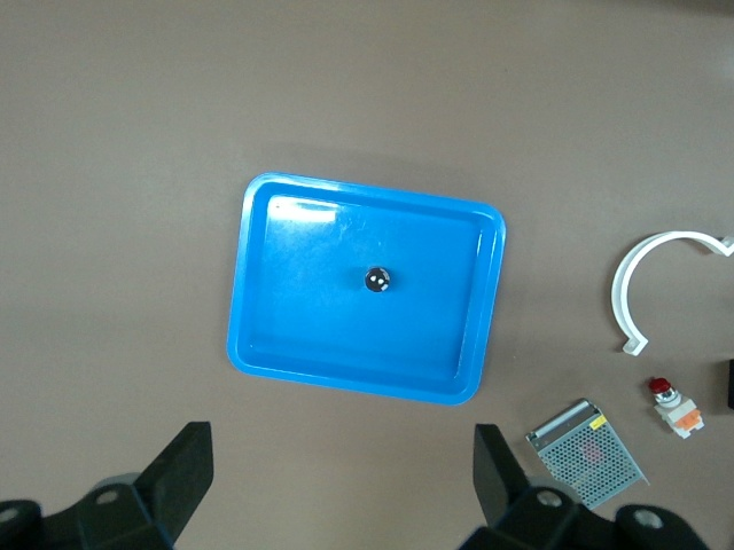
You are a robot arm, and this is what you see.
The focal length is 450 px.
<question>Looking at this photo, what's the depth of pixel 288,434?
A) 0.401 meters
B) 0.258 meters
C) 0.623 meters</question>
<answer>C) 0.623 meters</answer>
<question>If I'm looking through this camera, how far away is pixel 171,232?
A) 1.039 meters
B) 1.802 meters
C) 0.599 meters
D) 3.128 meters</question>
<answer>C) 0.599 meters</answer>
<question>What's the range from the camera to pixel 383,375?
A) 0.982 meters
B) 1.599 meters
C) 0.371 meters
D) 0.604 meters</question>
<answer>D) 0.604 meters</answer>
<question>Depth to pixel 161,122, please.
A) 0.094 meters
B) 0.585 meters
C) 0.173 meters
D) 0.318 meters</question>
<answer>B) 0.585 meters</answer>
